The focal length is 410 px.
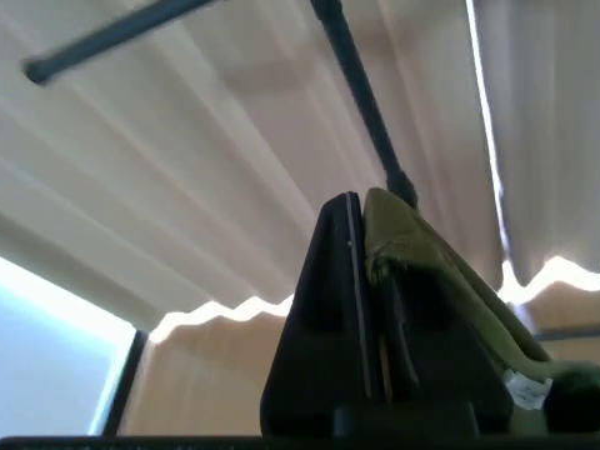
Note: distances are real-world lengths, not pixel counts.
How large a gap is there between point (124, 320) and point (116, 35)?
1.450 metres

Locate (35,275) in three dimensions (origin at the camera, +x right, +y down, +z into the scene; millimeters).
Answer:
(-864, 165, 1406)

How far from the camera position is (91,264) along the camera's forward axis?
4.487ft

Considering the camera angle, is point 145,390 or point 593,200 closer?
point 593,200

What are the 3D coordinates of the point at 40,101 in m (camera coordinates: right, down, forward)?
(-0.500, -0.239, 0.829)

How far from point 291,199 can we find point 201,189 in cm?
22.0

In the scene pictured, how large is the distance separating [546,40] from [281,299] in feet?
3.796

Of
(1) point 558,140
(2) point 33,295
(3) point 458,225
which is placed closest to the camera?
(1) point 558,140

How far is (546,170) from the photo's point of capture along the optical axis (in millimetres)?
844

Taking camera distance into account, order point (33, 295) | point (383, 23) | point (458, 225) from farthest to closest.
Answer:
point (33, 295) → point (458, 225) → point (383, 23)

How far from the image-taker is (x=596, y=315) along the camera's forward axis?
1.075 meters

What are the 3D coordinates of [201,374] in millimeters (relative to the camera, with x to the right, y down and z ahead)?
(-374, 566, 1595)

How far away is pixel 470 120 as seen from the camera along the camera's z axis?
73.6 cm

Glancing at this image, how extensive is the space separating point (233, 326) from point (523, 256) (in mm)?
1079

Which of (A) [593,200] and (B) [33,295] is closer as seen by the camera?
(A) [593,200]

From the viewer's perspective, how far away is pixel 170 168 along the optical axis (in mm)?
968

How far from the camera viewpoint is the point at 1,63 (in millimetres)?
761

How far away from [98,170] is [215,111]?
1.155 ft

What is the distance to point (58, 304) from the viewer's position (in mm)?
1470

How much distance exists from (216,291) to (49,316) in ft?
1.806

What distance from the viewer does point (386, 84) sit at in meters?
0.729

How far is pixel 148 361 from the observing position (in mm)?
1749

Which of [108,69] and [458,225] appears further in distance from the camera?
[458,225]
